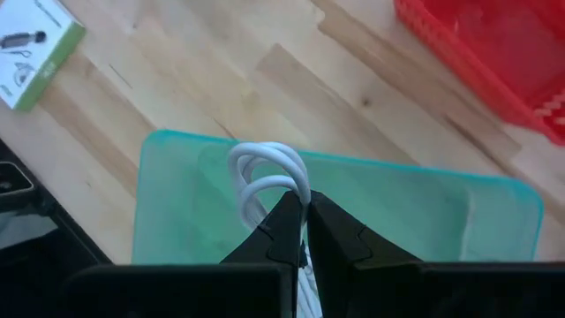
larger camera distance the point at (454, 43) or the point at (550, 229):
point at (550, 229)
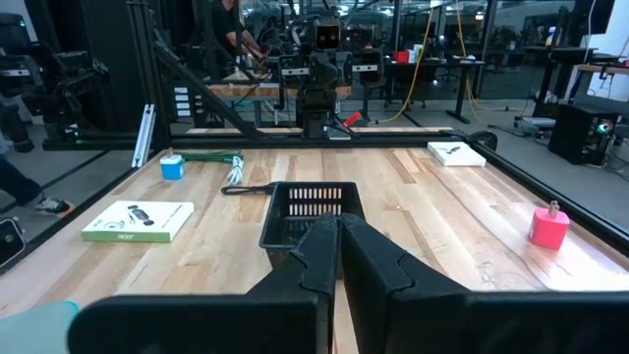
larger camera distance the point at (144, 154) or the point at (179, 262):
point at (144, 154)
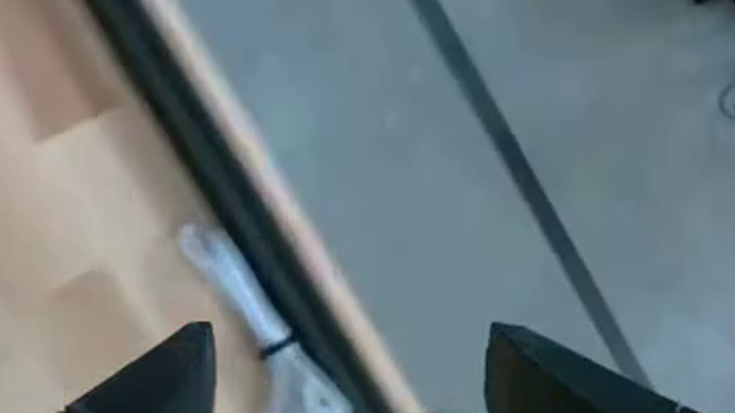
larger camera distance the point at (625, 194) or the point at (111, 135):
point at (625, 194)
